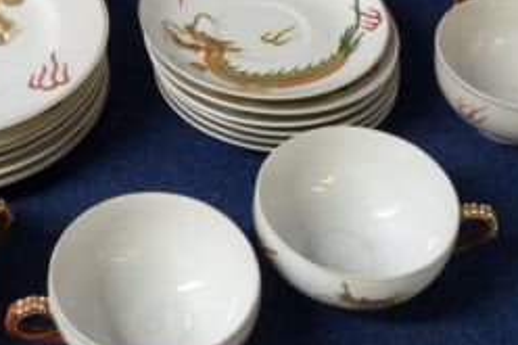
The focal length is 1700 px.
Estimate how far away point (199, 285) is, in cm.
85.7
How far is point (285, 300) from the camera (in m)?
0.86
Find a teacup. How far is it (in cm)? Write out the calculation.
Location: (147, 291)
Edges: (7, 312), (260, 277)
Span in the image = √((260 − 7)² + (312 − 277)²) = 255 px
Actual span ≈ 12.8 cm
Distance from the camera = focal length × actual span ÷ span in the image = 1700 × 12.8 ÷ 255 = 85.3 cm
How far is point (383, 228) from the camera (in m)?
0.88
